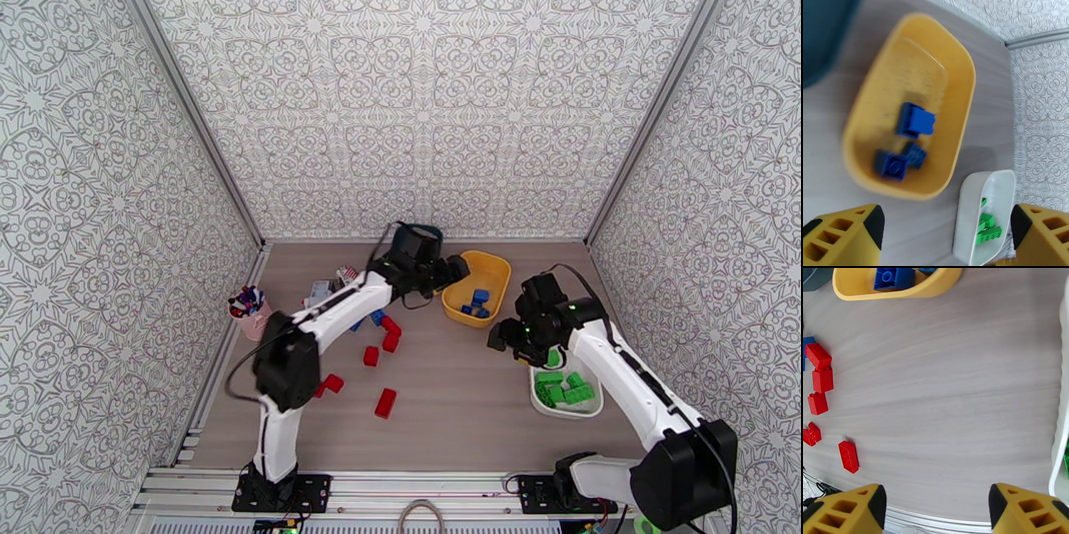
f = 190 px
Determine the distance from the spot at pixel 987,338 to the spot at pixel 899,318. [mm] Answer in a sentence.

Between the spot at pixel 987,338 and the spot at pixel 899,318, the distance is 114 millimetres.

distance from the spot at pixel 858,343 to the spot at pixel 811,417, in mm? Answer in a sentence.

As the crow flies, the spot at pixel 858,343 to the spot at pixel 811,417 is 271 millimetres.

Distance of the spot at pixel 1021,389 relative to the spot at pixel 880,281, in mm? Answer in a sentence.

The 3D distance between the spot at pixel 880,281 and the spot at pixel 1021,389 comes to 203 millimetres.

Give me the range from the camera to the spot at pixel 811,417. [mm] Answer in a sentence.

The distance from the camera to the spot at pixel 811,417 is 386 millimetres.

What is the depth value of the spot at pixel 899,318, in mm? Answer in a sentence.

The distance between the camera and the spot at pixel 899,318 comes out to 217 millimetres.

